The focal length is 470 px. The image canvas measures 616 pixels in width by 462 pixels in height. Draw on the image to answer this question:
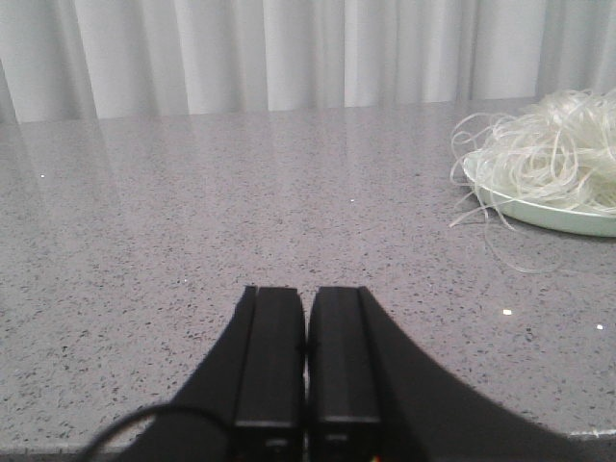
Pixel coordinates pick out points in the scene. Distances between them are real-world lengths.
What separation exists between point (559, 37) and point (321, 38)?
37.3 cm

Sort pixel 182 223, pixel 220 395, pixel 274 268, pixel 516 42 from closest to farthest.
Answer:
pixel 220 395
pixel 274 268
pixel 182 223
pixel 516 42

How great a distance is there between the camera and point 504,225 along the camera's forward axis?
352 mm

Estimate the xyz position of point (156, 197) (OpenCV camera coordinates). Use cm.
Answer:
(-14.3, -1.1, 44.3)

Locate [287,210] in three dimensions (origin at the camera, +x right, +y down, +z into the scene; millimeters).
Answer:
(-18, 1, 399)

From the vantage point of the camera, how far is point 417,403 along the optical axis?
2.66 inches

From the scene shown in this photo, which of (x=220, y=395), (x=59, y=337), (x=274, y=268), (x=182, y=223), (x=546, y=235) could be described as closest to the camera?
(x=220, y=395)

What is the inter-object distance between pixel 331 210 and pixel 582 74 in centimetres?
60.2

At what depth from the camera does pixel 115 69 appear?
0.751 metres

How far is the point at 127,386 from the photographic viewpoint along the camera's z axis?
0.731ft

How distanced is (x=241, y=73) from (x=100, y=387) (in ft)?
2.067

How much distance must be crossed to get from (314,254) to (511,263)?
0.128 m

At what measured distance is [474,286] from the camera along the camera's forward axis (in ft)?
0.924

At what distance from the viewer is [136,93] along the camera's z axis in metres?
0.773

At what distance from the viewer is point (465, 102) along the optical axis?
75.7cm

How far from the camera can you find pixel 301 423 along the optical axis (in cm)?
7.4

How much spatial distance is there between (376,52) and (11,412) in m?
0.692

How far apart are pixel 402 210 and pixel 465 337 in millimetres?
160

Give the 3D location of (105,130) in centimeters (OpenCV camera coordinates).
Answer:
(-30.8, -12.0, 71.8)

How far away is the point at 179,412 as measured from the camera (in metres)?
0.068

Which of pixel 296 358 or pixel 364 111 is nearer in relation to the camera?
pixel 296 358

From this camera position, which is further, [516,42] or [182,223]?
[516,42]

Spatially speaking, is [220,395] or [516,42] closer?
[220,395]
